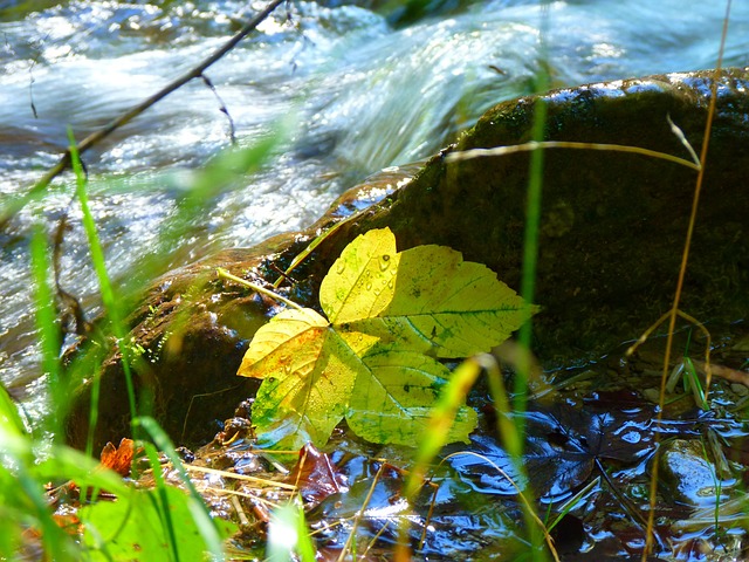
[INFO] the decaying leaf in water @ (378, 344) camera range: 61.0 centimeters
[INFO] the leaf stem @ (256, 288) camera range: 64.3 centimeters
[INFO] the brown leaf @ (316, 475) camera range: 60.6 centimeters
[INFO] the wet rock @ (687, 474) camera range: 59.5 centimeters
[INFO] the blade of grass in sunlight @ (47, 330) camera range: 49.6 centimeters
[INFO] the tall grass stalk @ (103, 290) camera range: 51.1 centimeters
